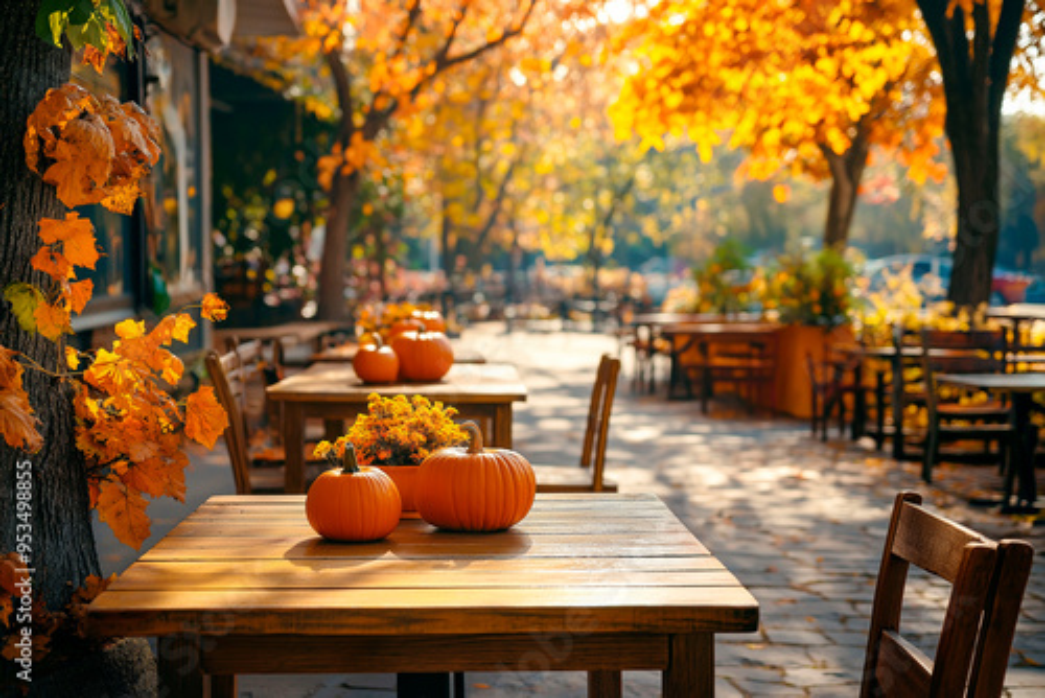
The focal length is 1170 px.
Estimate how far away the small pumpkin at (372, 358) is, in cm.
595.7
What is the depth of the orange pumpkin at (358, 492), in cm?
278.3
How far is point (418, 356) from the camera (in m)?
6.145
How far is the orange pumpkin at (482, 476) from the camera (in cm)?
291.8
